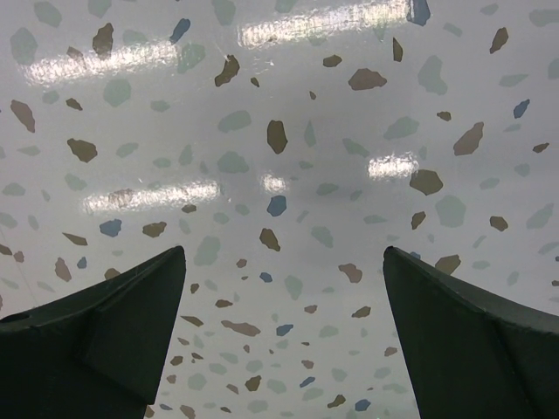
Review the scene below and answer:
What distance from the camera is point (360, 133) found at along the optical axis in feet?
0.682

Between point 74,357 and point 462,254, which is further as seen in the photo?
point 462,254

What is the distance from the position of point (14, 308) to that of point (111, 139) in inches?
7.01

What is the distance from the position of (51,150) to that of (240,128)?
5.06 inches

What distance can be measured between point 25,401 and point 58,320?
1.5 cm

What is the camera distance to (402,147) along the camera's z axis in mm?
209

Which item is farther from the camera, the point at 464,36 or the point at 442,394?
the point at 464,36

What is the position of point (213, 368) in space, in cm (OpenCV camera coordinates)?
(-6.2, 13.1, 29.0)

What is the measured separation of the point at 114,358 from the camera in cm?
8.9

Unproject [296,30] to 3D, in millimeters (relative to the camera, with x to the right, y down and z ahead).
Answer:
(6, -102, 189)

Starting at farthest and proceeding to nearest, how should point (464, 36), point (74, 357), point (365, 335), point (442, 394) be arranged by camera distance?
point (365, 335) > point (464, 36) > point (442, 394) > point (74, 357)

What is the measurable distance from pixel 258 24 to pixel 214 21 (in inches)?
0.96

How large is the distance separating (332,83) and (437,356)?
0.155 m

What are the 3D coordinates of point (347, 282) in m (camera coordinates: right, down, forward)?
(0.044, 0.049, 0.249)

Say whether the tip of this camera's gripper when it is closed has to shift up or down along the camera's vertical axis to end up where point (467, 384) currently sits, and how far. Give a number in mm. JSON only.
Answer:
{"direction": "down", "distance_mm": 22}

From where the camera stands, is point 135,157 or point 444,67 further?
point 135,157

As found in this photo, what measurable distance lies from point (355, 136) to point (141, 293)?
0.153m

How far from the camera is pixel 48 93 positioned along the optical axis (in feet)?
0.690

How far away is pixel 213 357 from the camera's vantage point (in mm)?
285

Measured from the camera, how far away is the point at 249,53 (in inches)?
7.67

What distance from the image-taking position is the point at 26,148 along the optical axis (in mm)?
225

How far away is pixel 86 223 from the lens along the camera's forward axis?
0.244 m

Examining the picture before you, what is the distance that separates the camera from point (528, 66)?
0.188 metres

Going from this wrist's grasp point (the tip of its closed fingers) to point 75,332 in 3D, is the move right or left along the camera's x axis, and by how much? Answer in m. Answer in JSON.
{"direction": "left", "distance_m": 0.043}

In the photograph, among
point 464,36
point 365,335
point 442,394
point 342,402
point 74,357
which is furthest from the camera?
point 342,402

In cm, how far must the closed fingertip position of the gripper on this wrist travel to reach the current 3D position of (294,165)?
8.5

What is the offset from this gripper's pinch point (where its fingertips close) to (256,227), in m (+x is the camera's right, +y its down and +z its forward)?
(-0.019, -0.009, 0.087)
